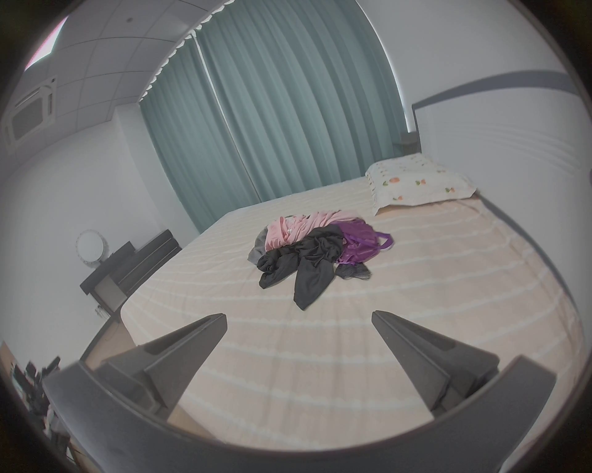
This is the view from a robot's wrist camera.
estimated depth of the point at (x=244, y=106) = 52 in
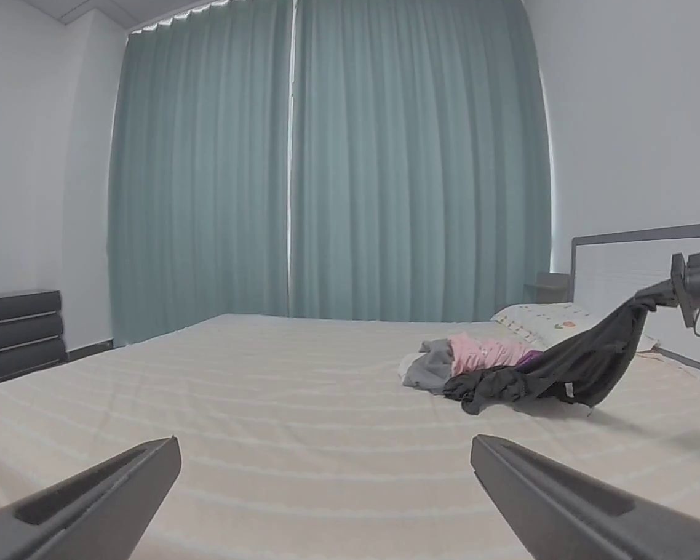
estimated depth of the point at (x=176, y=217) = 84 in
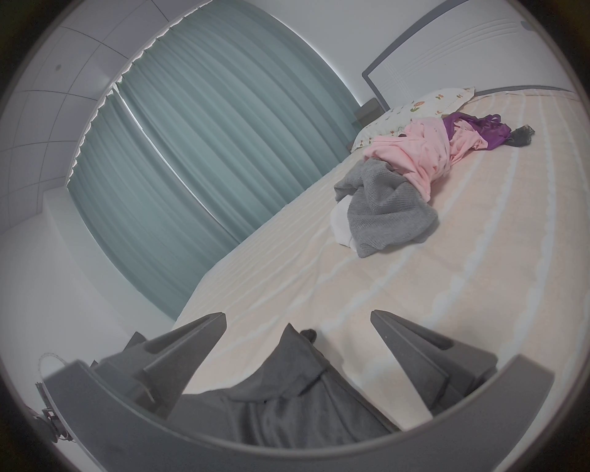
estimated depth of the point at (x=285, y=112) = 44 in
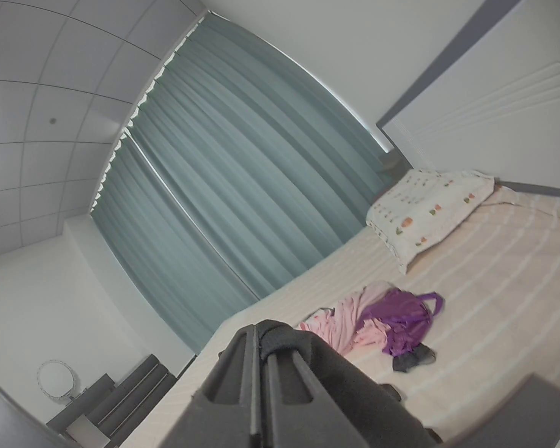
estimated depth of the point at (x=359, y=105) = 45 in
